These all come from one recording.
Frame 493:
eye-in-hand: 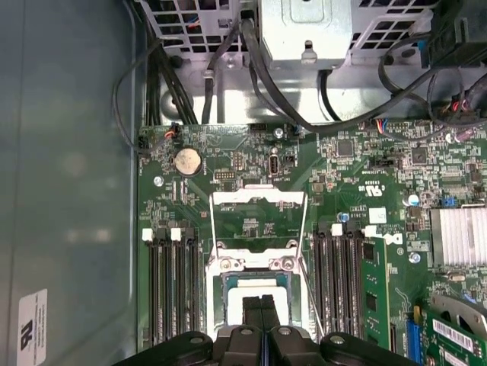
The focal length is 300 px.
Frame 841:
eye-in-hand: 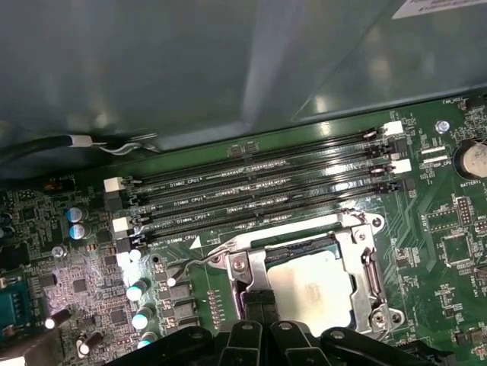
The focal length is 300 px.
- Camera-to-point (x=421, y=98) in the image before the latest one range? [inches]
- Approximately 9.1 in
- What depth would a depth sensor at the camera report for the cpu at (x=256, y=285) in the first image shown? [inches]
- Approximately 8.7 in
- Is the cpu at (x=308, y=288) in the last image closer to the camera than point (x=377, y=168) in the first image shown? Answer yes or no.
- Yes
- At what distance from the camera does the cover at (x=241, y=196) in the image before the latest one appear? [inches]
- Approximately 9.0 in
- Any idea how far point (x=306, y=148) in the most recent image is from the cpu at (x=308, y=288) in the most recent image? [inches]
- Approximately 3.0 in
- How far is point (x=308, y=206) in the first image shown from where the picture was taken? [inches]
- Approximately 9.1 in
